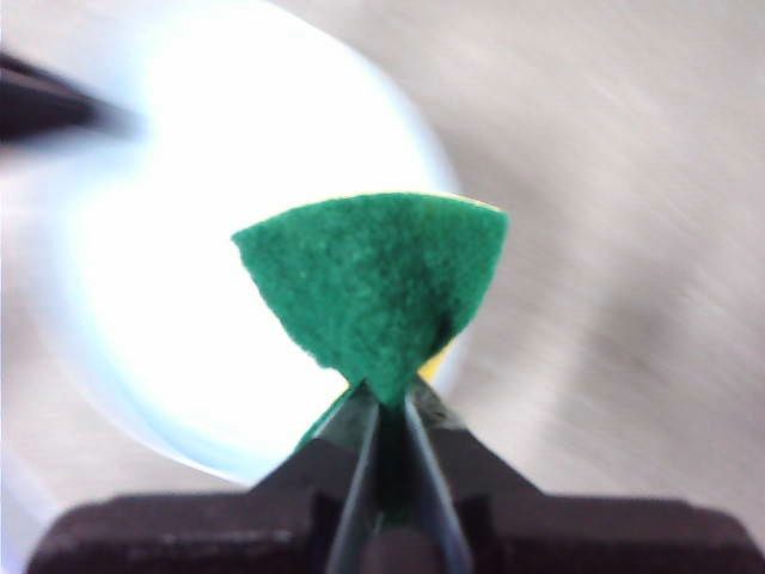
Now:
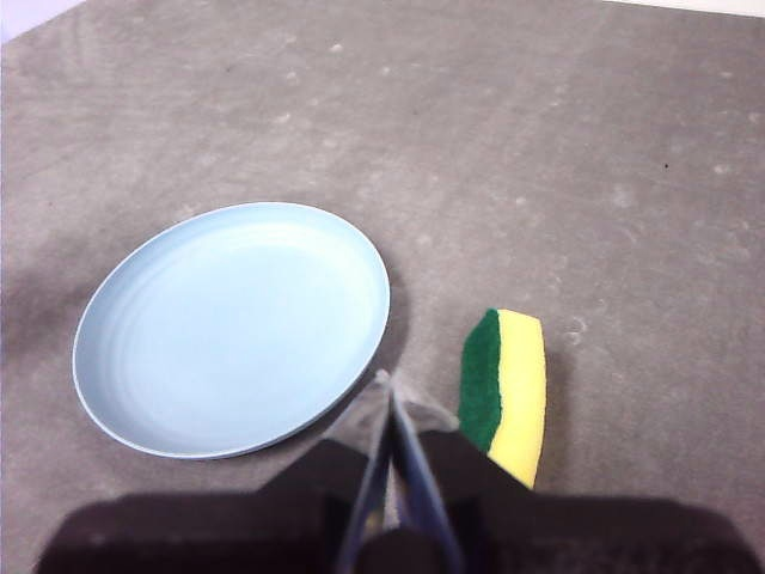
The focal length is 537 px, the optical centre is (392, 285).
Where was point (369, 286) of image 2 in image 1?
hidden
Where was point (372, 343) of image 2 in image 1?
hidden
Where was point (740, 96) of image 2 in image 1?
out of view
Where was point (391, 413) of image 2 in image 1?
on the gripper
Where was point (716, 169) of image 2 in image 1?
out of view
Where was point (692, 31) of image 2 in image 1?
out of view
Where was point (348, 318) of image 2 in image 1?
hidden
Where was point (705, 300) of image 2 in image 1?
out of view
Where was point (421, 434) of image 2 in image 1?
on the gripper
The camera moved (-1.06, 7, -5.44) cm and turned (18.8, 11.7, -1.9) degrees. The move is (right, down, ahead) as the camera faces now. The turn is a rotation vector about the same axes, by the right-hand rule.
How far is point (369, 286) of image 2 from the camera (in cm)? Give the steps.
In image 1: hidden, so can't triangulate
Estimated depth ≈ 35.5 cm
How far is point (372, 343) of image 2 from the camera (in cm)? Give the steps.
In image 1: hidden, so can't triangulate
Estimated depth ≈ 32.5 cm
